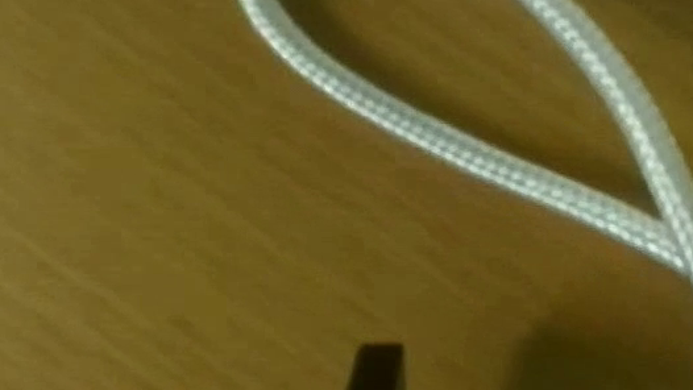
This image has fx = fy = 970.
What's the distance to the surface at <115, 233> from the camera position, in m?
0.181m
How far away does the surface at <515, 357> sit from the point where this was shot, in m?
0.167m
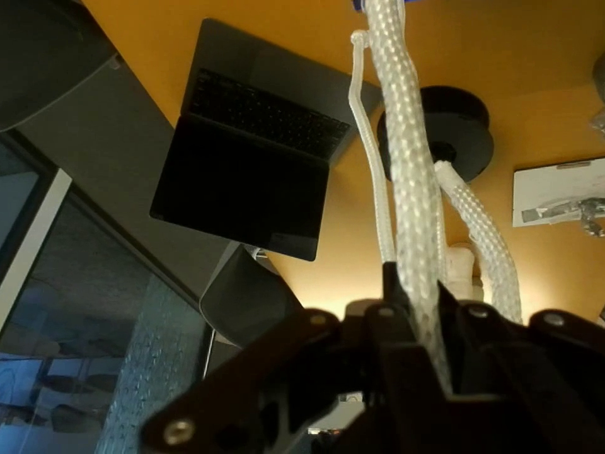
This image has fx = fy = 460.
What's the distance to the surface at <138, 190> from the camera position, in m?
2.872m
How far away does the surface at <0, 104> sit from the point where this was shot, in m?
0.704m
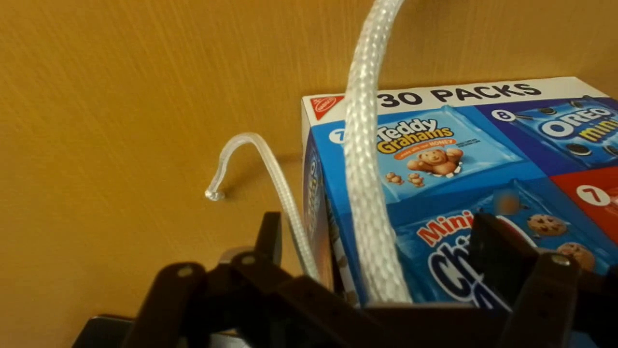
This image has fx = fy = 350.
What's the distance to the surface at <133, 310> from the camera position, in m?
0.436m
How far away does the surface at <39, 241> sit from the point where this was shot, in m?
0.336m
